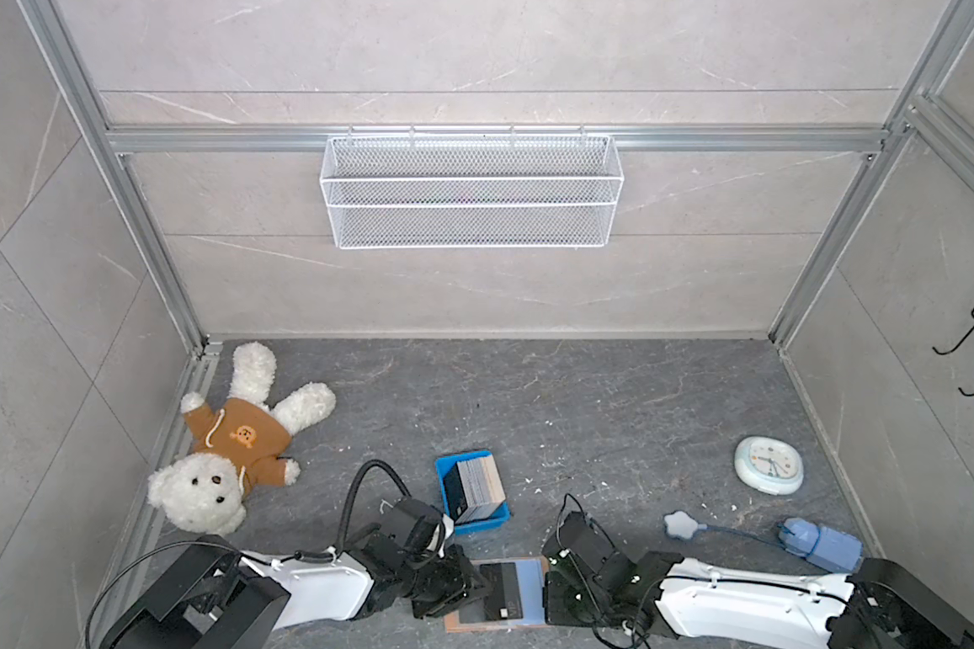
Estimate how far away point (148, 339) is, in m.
1.096
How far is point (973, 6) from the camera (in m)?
0.797
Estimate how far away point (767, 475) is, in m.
1.001
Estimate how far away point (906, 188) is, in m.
0.946
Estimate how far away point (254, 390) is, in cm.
103.8
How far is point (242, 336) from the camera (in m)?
1.257
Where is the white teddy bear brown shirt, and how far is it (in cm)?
(239, 441), 97.4 cm
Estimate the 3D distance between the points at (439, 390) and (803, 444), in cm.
65.3
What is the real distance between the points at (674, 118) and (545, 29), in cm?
24.4
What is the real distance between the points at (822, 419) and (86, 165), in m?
1.335
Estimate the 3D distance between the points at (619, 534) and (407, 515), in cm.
40.0
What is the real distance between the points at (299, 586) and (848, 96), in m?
1.009
